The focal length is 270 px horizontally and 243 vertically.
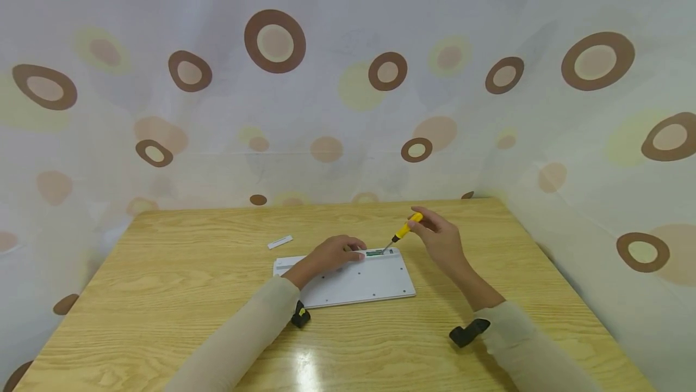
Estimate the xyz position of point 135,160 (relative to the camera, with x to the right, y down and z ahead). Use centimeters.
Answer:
(-45.2, -9.0, 59.1)

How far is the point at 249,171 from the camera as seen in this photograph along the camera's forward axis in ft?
2.115

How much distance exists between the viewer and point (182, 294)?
538mm

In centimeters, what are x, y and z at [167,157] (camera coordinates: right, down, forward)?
(-38.2, -9.6, 59.3)

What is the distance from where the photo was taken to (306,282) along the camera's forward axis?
19.13 inches

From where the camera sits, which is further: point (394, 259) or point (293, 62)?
point (394, 259)

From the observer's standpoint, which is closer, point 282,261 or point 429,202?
point 282,261

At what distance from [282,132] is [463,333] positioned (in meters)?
0.534

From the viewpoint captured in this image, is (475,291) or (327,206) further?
(327,206)

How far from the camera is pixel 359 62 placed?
49.1cm

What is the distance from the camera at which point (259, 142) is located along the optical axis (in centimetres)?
59.2

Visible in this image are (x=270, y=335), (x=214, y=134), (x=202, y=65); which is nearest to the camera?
(x=270, y=335)

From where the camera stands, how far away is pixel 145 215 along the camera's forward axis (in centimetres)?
70.3

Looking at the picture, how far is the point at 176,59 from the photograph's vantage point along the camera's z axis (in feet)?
1.484

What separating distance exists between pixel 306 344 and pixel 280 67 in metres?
0.544

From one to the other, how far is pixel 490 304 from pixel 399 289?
163 mm

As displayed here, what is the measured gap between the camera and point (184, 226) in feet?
2.216

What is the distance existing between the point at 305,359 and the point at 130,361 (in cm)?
28.5

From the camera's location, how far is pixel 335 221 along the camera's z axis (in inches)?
27.31

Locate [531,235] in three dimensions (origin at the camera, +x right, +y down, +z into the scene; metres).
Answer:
(0.456, 0.103, 0.646)

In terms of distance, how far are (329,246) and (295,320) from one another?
0.504ft

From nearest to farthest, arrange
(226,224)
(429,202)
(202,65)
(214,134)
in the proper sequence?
(202,65) → (214,134) → (226,224) → (429,202)

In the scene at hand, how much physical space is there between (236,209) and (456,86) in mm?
608
